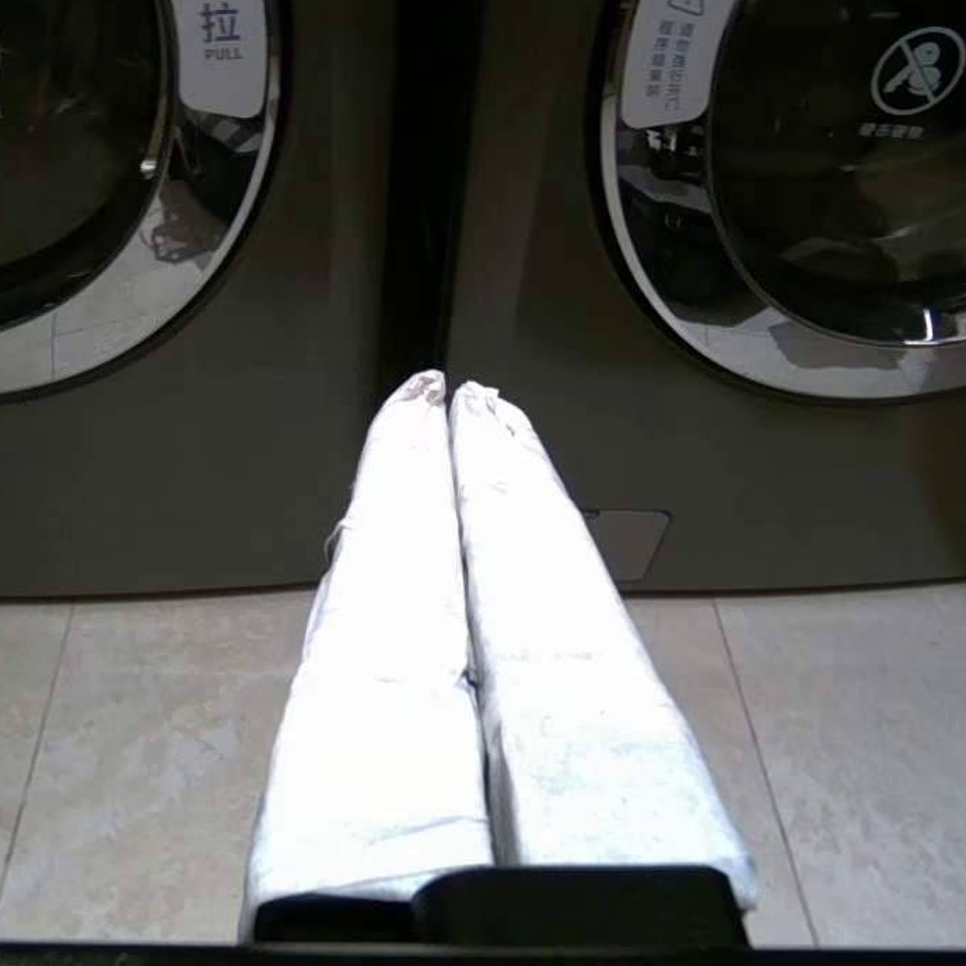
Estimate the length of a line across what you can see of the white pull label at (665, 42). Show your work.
Actual size ≈ 5.2 cm
Edges: (630, 33), (716, 55)
Size in pixels = √((716 - 630)² + (55 - 33)²) = 89 px
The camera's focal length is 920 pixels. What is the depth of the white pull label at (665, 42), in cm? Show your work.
Depth = focal length · actual size / size in pixels = 920 · 5.2 / 89 = 53.8 cm
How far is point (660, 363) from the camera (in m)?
0.707
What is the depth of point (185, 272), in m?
0.635
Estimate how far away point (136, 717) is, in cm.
84.9
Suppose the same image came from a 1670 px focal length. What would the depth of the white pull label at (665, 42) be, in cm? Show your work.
Depth = focal length · actual size / size in pixels = 1670 · 5.2 / 89 = 97.6 cm
